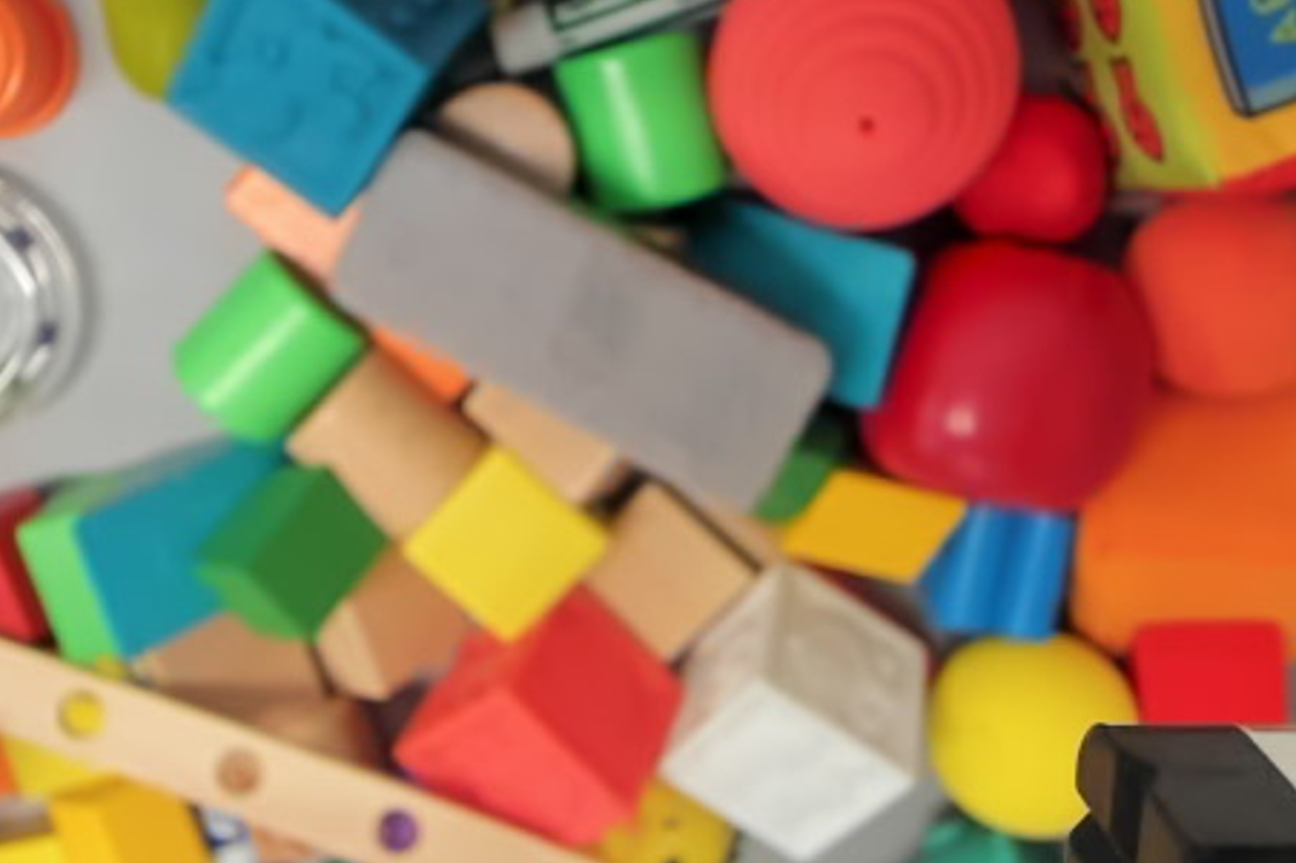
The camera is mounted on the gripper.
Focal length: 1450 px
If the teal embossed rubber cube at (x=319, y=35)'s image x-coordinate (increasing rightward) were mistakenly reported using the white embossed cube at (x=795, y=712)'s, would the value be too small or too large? Too large
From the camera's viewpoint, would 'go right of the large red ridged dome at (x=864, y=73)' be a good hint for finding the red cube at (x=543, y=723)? No
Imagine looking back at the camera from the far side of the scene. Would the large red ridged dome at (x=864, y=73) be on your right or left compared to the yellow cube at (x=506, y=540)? Left
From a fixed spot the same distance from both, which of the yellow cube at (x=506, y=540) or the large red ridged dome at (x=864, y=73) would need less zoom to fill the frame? The large red ridged dome
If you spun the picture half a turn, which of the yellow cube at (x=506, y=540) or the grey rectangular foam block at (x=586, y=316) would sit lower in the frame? The grey rectangular foam block
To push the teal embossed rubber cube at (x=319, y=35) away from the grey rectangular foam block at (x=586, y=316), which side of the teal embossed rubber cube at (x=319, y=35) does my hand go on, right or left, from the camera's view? Right
